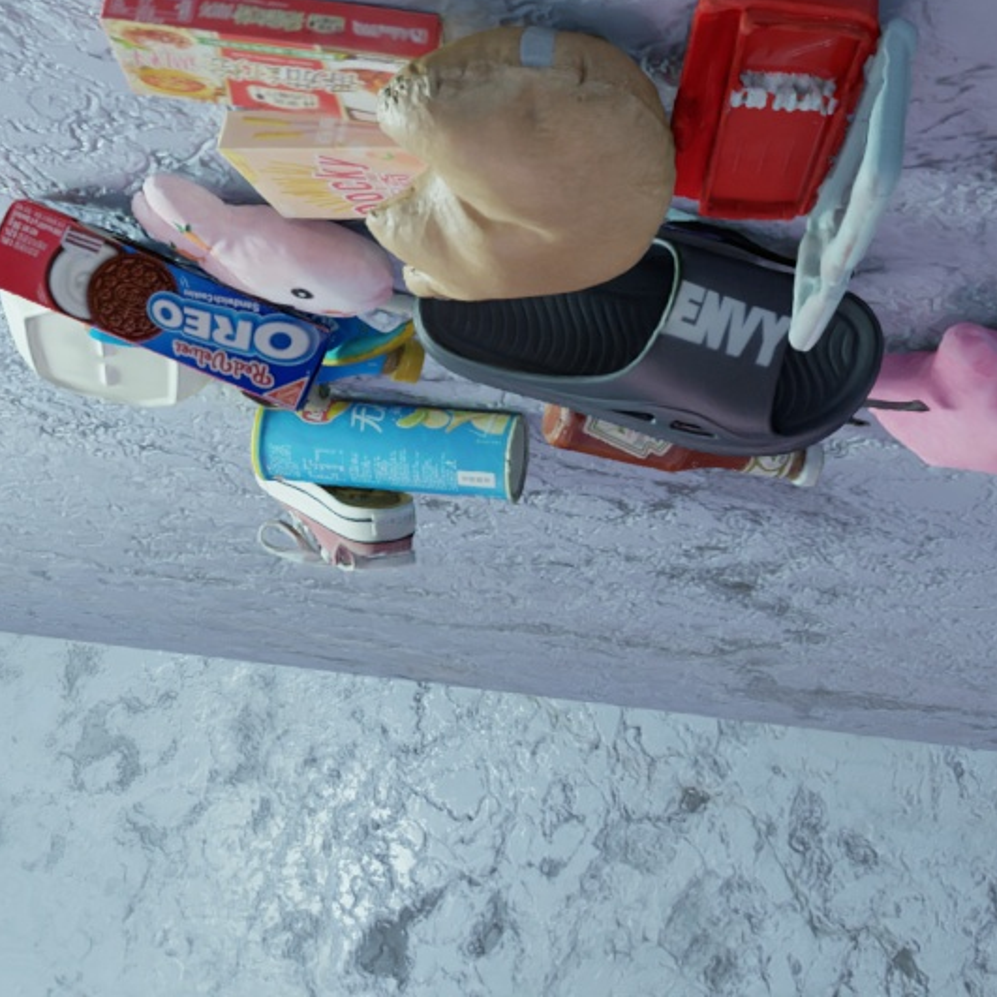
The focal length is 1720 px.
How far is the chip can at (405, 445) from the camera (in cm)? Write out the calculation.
Opposite edges: (252, 435), (527, 458)
Real size parallel to the image plane ≈ 21.8 cm
Size in pixels = √((527 − 252)² + (458 − 435)²) = 276 px
Depth = focal length × real size ÷ size in pixels = 1720 × 21.8 ÷ 276 = 135.9 cm
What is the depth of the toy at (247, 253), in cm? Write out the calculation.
Opposite edges: (132, 210), (393, 290)
Real size parallel to the image plane ≈ 16.0 cm
Size in pixels = √((393 − 132)² + (290 − 210)²) = 273 px
Depth = focal length × real size ÷ size in pixels = 1720 × 16.0 ÷ 273 = 100.8 cm
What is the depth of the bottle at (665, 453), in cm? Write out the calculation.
Opposite edges: (540, 428), (820, 471)
Real size parallel to the image plane ≈ 20.3 cm
Size in pixels = √((820 − 540)² + (471 − 428)²) = 283 px
Depth = focal length × real size ÷ size in pixels = 1720 × 20.3 ÷ 283 = 123.4 cm
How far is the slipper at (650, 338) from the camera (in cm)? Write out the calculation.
Opposite edges: (419, 300), (837, 430)
Real size parallel to the image plane ≈ 24.2 cm
Size in pixels = √((837 − 419)² + (430 − 300)²) = 438 px
Depth = focal length × real size ÷ size in pixels = 1720 × 24.2 ÷ 438 = 95.0 cm
